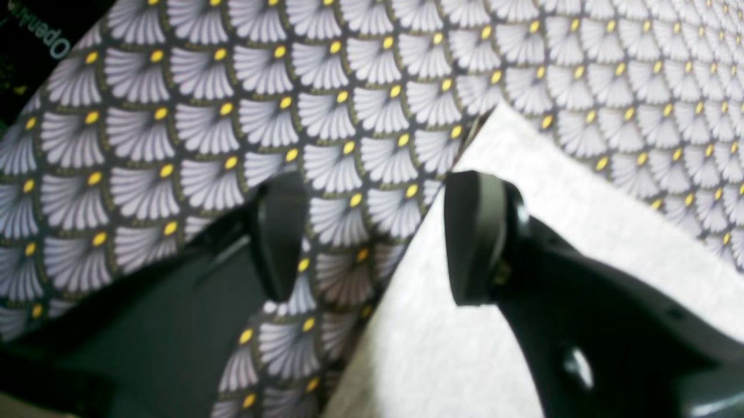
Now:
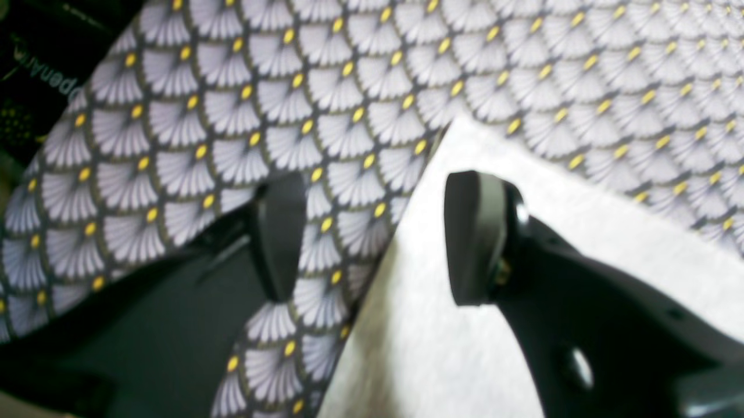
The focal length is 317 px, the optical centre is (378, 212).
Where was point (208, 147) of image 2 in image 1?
[233, 105]
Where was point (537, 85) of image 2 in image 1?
[572, 84]
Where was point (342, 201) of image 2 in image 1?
[373, 177]
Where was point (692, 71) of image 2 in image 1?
[706, 92]
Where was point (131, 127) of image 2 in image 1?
[145, 72]
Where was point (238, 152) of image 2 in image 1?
[267, 114]
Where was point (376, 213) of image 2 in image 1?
[408, 194]
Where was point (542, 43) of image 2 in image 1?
[579, 43]
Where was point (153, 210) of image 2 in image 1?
[165, 167]
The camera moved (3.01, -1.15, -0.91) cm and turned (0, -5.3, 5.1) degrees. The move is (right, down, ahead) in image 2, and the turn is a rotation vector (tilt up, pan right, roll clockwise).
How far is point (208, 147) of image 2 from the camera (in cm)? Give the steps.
Match in image 1: (233, 105)
Lens distortion: small
With the camera's turn undone = (233, 105) rotated by (0, 5.3, -5.1) degrees = (259, 121)
Disparity in x = 259 - 208 = 51 px
Pixels from centre = 259 - 378 = -119 px
Depth = (focal length × move right - pixels from centre × move ahead) / disparity = (317 × 3.01 - (-119) × (-0.91)) / 51 = (954.17 - 108.29) / 51 = 845.88 / 51 = 16.6 cm
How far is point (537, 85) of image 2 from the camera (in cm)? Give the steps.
Match in image 1: (572, 84)
Lens distortion: small
With the camera's turn undone = (572, 84) rotated by (0, 5.3, -5.1) degrees = (601, 57)
Disparity in x = 601 - 537 = 64 px
Pixels from centre = 601 - 378 = 223 px
Depth = (focal length × move right - pixels from centre × move ahead) / disparity = (317 × 3.01 - 223 × (-0.91)) / 64 = (954.17 - (-202.93)) / 64 = 1157.1 / 64 = 18.1 cm
